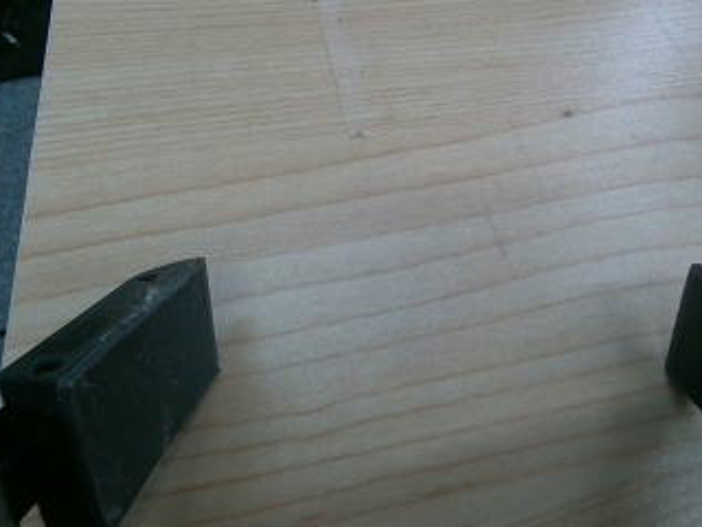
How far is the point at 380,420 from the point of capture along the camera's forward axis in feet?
0.305

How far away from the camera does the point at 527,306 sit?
0.100 meters

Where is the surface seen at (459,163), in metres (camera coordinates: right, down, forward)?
(0.027, -0.025, 0.117)

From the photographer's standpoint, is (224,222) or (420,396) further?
(224,222)

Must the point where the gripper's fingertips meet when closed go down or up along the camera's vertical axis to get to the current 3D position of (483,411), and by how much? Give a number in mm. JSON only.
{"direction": "down", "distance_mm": 22}

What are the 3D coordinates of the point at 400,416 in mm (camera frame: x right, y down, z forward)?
(10, 30, 93)

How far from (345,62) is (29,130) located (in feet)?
3.603

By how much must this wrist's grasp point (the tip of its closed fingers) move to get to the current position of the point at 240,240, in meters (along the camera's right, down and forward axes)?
(-0.046, -0.013, 0.001)

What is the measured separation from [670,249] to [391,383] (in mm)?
71

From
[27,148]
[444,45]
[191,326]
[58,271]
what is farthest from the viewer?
[27,148]

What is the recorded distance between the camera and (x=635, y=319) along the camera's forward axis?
96 mm

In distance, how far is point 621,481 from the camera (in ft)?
0.274

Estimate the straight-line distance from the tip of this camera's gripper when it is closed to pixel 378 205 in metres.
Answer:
0.026

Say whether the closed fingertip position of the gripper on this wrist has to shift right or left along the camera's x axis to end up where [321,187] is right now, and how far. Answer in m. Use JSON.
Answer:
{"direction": "left", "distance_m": 0.028}

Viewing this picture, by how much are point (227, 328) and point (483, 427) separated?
0.057 meters

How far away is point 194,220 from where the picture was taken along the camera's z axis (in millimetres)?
117

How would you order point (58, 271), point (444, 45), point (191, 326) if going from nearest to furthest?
1. point (191, 326)
2. point (58, 271)
3. point (444, 45)

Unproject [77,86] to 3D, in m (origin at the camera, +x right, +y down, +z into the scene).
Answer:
(-0.075, -0.049, 0.139)

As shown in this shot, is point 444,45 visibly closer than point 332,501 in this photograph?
No

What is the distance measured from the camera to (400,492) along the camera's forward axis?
0.087 metres

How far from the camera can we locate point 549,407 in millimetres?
91

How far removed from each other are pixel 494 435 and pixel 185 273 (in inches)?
2.51

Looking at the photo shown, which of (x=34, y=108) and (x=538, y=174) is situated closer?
(x=538, y=174)

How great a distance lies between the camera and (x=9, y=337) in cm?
10.7

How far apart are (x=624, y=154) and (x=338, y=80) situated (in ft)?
0.256

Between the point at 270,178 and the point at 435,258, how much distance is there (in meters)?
0.045

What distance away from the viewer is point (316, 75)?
0.134 m
